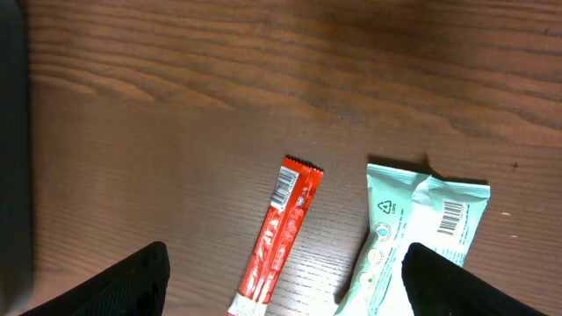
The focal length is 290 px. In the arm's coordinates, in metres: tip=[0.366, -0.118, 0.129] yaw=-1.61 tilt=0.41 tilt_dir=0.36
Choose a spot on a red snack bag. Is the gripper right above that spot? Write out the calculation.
Red snack bag: pixel (299, 178)
Where the gripper would land: (309, 188)
Gap right in the image ≈ -0.008 m
Gap up in the image ≈ 0.008 m
Image right, in the arm's axes = (cos(yaw), sin(yaw)) = (cos(-1.61), sin(-1.61)) = (-0.039, -0.999)
Image up, in the arm's axes = (-sin(yaw), cos(yaw)) = (0.999, -0.039)
Move = gap right * image right + gap up * image up = -0.008 * (-0.039, -0.999) + 0.008 * (0.999, -0.039) = (0.008, 0.008) m
Target = tip + move = (0.366, -0.118) + (0.008, 0.008) = (0.374, -0.110) m
Length of the move = sqrt(0.008^2 + 0.008^2) = 0.011 m
Lined up (within 0.02 m)? 0.011 < 0.02, so yes
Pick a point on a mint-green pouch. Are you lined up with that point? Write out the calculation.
Mint-green pouch: pixel (426, 210)
Where the gripper would land: (309, 188)
Gap right in the image ≈ 0.080 m
Gap up in the image ≈ -0.008 m
Image right, in the arm's axes = (cos(yaw), sin(yaw)) = (cos(-1.61), sin(-1.61)) = (-0.039, -0.999)
Image up, in the arm's axes = (-sin(yaw), cos(yaw)) = (0.999, -0.039)
Move = gap right * image right + gap up * image up = 0.080 * (-0.039, -0.999) + (-0.008) * (0.999, -0.039) = (-0.011, -0.080) m
Target = tip + move = (0.366, -0.118) + (-0.011, -0.080) = (0.355, -0.198) m
Length of the move = sqrt((-0.011)^2 + (-0.080)^2) = 0.081 m
Lined up (within 0.02 m)? 0.081 >= 0.02, so no
